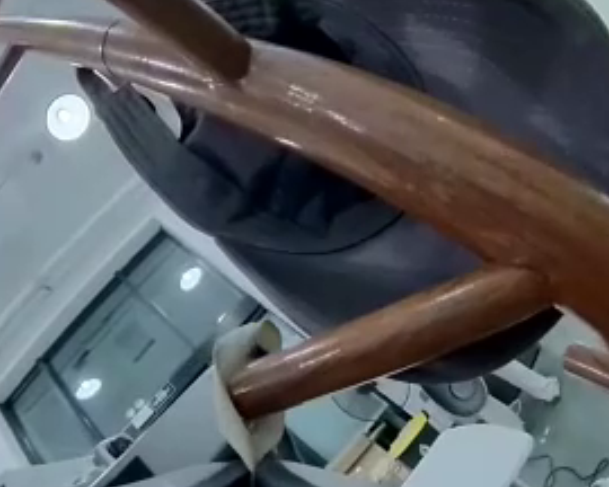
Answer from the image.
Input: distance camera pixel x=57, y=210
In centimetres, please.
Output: Estimated at 392.1 centimetres.
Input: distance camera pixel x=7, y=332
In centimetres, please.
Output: Estimated at 335.3 centimetres.
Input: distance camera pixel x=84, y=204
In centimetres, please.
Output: Estimated at 419.5 centimetres.
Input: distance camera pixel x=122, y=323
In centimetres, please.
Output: Estimated at 401.9 centimetres.
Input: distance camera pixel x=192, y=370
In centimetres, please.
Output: Estimated at 356.6 centimetres.
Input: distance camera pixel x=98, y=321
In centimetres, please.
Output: Estimated at 405.5 centimetres.
